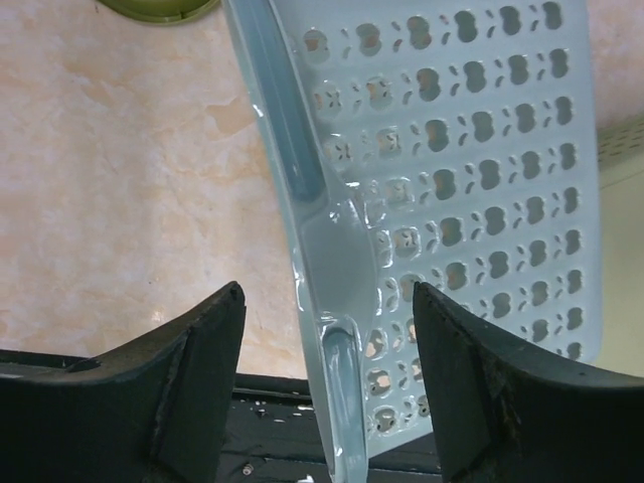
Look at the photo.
So how far away from us is the spot at (425, 183) in this picture?
[A] 0.174 meters [B] 0.323 meters
[A] 0.174 meters
So how far away from us is the spot at (472, 284) in this picture?
[A] 0.189 meters [B] 0.091 meters [C] 0.044 meters [D] 0.021 meters
[A] 0.189 meters
So how far away from us is the spot at (520, 306) in this picture?
[A] 0.123 meters [B] 0.515 meters [C] 0.198 meters [D] 0.319 meters
[C] 0.198 meters
